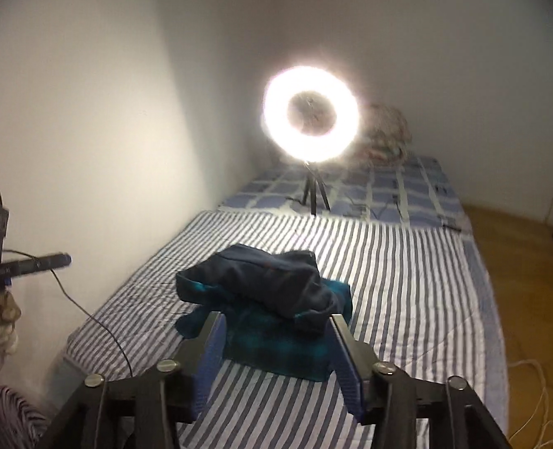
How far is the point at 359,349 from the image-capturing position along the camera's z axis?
0.293 feet

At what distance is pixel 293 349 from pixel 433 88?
172.7 cm

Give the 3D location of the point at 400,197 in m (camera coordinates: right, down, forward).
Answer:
(0.482, -0.113, 0.913)

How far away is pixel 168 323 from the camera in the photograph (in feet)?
1.605

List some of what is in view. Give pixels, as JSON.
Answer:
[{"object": "black cable", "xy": [105, 328]}]

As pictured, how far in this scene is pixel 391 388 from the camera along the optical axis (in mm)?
64

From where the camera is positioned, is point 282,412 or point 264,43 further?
point 264,43

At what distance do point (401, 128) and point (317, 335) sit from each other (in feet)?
3.886

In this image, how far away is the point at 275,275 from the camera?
1.321ft

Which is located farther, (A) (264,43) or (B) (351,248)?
(A) (264,43)

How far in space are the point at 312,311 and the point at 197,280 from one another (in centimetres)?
22.1

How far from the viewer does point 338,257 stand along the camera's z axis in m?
0.626

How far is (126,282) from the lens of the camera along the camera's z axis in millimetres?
632

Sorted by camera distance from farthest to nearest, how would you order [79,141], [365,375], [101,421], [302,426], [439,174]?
[439,174] > [79,141] > [302,426] > [365,375] > [101,421]

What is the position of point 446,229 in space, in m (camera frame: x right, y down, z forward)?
(0.537, 0.003, 0.677)

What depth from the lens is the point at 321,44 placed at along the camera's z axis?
137.1 centimetres

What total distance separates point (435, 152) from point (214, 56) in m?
1.481

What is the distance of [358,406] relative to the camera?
0.213ft
